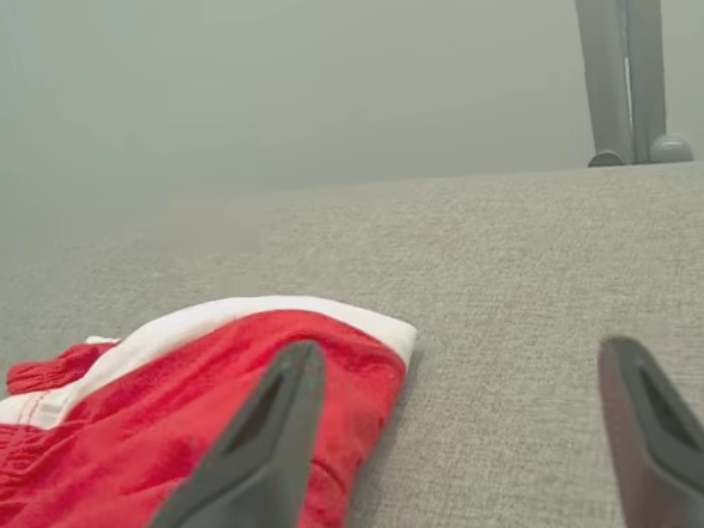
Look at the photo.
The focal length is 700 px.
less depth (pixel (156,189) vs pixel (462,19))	pixel (462,19)
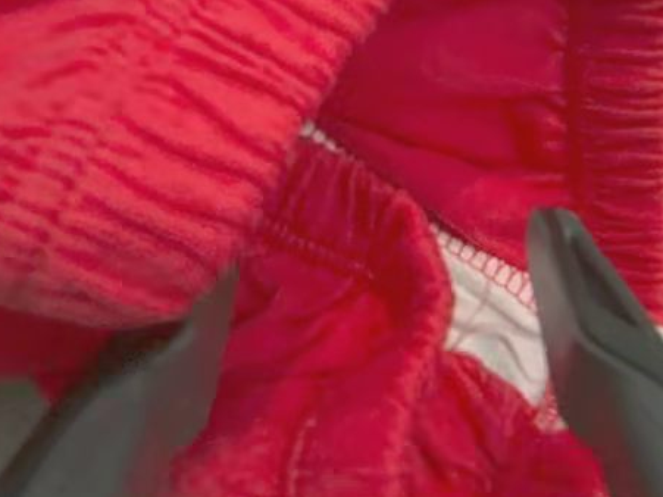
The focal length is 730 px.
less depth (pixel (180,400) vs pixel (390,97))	pixel (180,400)
